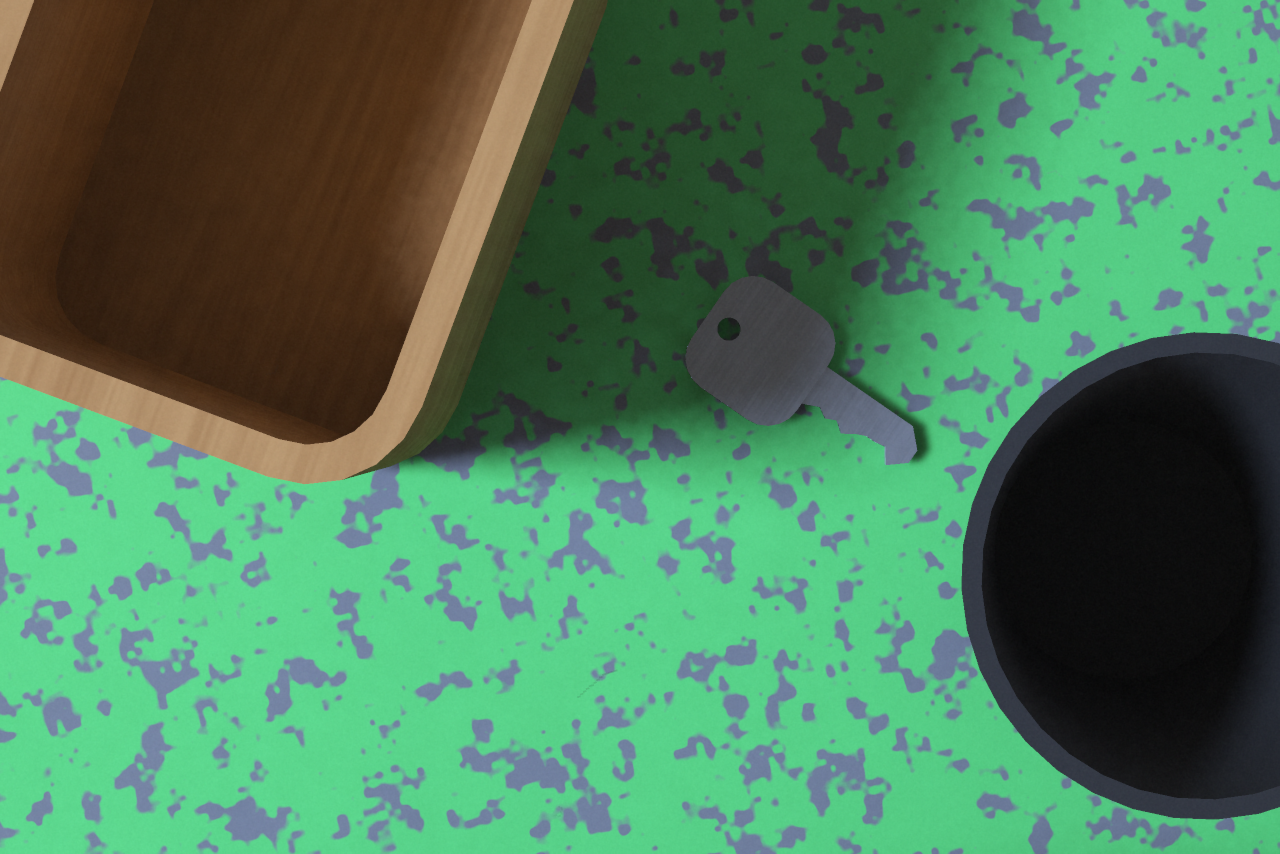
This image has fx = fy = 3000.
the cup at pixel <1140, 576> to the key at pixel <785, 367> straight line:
7.1 centimetres.
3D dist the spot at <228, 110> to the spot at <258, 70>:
0.9 centimetres.
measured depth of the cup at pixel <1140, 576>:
51.5 centimetres.
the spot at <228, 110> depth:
51.5 centimetres.
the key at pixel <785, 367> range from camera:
51.5 centimetres.
